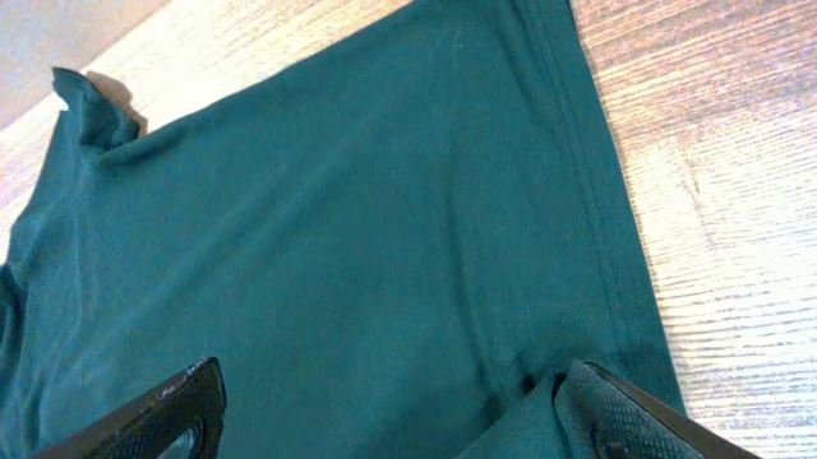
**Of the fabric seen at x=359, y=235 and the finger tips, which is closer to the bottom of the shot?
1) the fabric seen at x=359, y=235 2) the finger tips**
2) the finger tips

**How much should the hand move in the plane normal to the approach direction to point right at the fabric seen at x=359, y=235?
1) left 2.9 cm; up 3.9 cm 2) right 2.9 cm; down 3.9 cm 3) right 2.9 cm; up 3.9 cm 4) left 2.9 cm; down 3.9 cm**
4) left 2.9 cm; down 3.9 cm

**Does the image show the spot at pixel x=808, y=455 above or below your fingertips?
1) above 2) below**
2) below

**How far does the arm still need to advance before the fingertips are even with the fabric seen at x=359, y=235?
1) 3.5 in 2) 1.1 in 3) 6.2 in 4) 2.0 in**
3) 6.2 in

